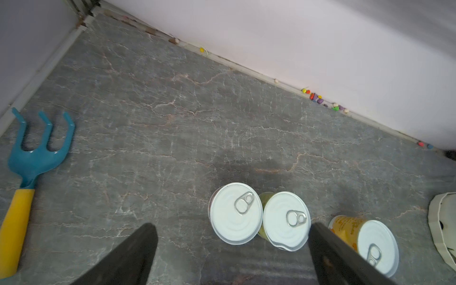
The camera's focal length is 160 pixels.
(1) Are the gripper fingertips closer than 0.3 m to the plastic-lidded can @ (235,209)?
Solution: Yes
